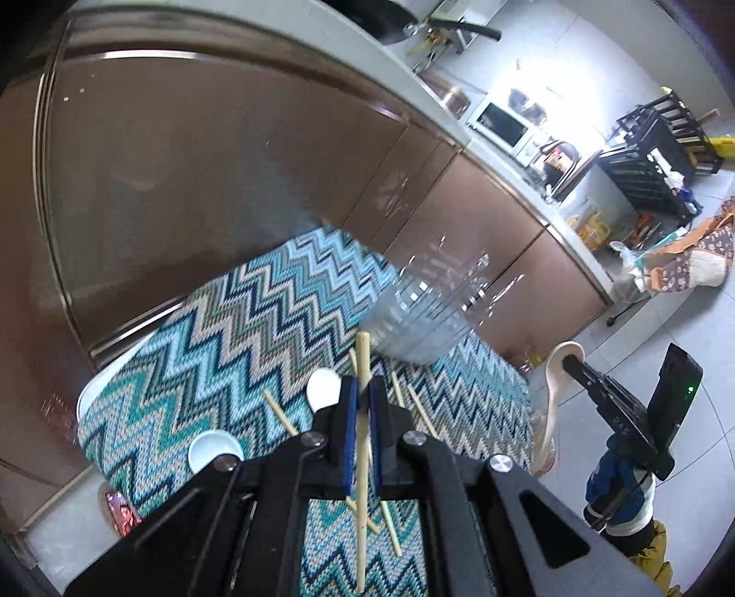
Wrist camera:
Ranking the spot at (573,223) and the spot at (423,325) by depth, the farther comes out as the spot at (573,223).
The distance from the camera to the spot at (248,127) is 8.5 inches.
The nearer to the camera, of the spot at (500,494) and the spot at (218,147), is the spot at (500,494).
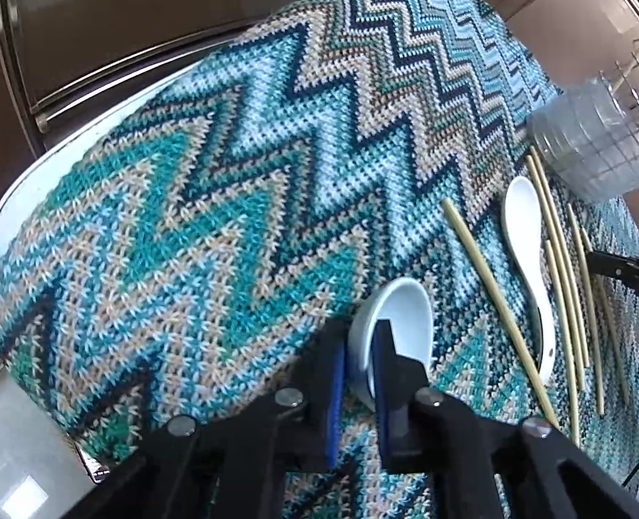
Ranking the spot at (586,307) and the spot at (386,326) by depth, the farther comes out as the spot at (586,307).
The distance from the camera to the spot at (177,378) is 3.9 inches.
The nearer to the camera, of the spot at (613,189) and the spot at (300,37), is the spot at (300,37).
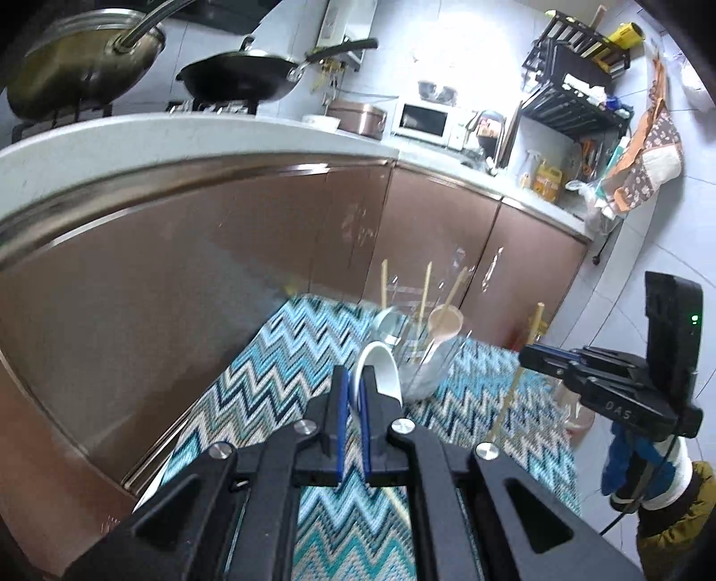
Ranking the spot at (539,174) and the spot at (532,222) by depth, the farther comes out as the spot at (539,174).
The distance from the camera to the spot at (243,239) is 13.5 inches.
The nearer to the camera, of the spot at (156,244) and the spot at (438,480), is the spot at (438,480).
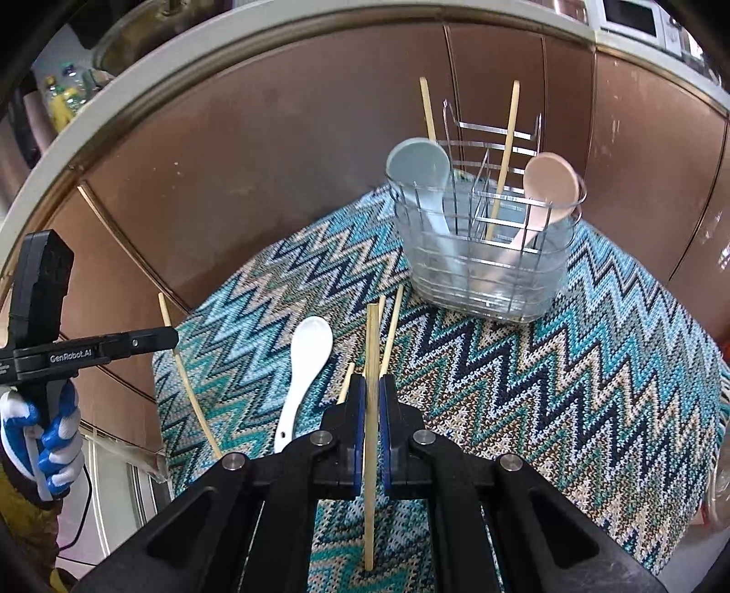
Ranking the spot at (262,475) and the spot at (225,187) by depth, the farther comes out as the spot at (225,187).
The distance from the camera to the spot at (191,225) is 12.7 inches.
The nearer to the camera, of the spot at (280,456) and the spot at (568,429), is the spot at (280,456).
